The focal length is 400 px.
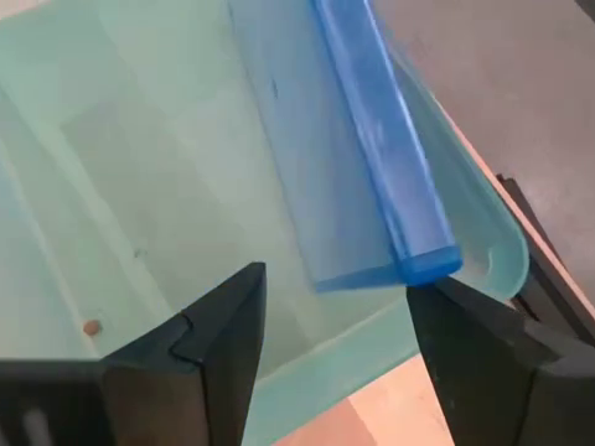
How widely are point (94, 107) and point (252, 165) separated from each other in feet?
0.29

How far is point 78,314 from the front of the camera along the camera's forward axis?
0.612 ft

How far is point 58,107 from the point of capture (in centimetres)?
20.4

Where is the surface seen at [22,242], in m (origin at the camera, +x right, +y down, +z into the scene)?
(-0.132, 0.009, 0.190)

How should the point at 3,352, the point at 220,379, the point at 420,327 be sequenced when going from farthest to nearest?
1. the point at 3,352
2. the point at 420,327
3. the point at 220,379

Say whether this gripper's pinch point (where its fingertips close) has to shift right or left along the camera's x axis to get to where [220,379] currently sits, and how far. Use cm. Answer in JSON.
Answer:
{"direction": "left", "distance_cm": 2.4}

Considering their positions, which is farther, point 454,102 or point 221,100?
point 454,102

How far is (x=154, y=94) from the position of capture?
0.21 metres

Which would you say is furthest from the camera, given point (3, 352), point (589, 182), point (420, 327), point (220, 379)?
point (589, 182)

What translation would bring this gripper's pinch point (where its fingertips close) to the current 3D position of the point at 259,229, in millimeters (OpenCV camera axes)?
(-29, -15, 93)

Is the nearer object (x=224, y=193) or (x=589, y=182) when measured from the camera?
(x=224, y=193)

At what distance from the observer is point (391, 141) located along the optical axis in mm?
84

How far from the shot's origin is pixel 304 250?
0.19 metres

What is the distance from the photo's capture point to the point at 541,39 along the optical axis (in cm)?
135.0

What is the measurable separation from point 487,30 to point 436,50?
0.672 feet

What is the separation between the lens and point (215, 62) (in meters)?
0.22

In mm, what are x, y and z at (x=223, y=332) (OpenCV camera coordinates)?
(-13, 20, 71)

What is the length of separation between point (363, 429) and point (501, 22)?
5.045 feet

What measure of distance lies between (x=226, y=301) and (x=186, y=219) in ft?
0.42

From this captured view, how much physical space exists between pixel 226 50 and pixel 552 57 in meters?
1.51

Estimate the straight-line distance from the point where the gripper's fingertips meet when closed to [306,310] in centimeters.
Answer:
9.1

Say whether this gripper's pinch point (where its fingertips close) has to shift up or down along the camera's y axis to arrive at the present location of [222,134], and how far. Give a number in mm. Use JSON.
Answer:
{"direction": "up", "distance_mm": 65}

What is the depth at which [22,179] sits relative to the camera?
0.643 feet

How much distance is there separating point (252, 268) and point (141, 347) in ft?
0.14

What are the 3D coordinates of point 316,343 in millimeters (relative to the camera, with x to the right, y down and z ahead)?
(9, 59, 195)

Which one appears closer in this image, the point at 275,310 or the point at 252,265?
the point at 252,265

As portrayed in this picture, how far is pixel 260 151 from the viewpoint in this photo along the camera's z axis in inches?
8.36
